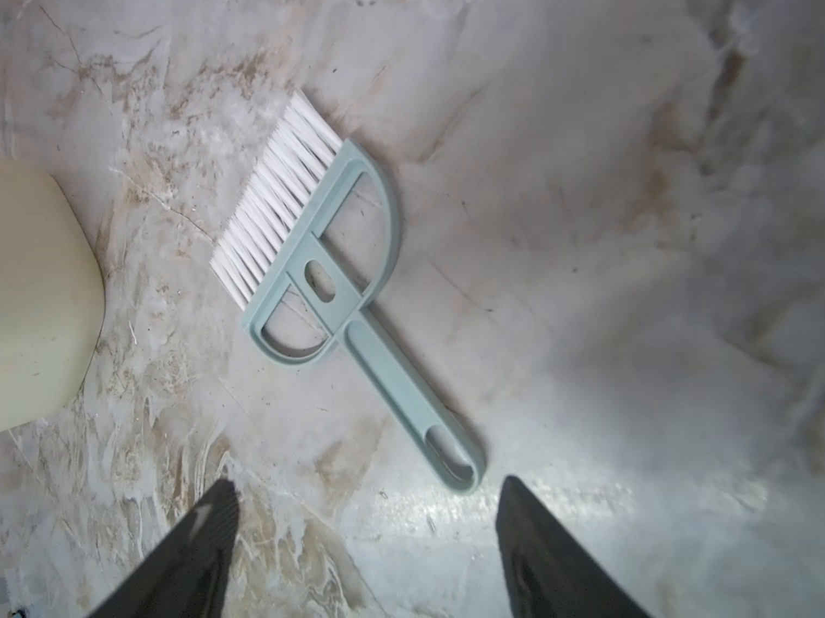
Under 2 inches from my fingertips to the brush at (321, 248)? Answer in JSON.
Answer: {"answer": false}
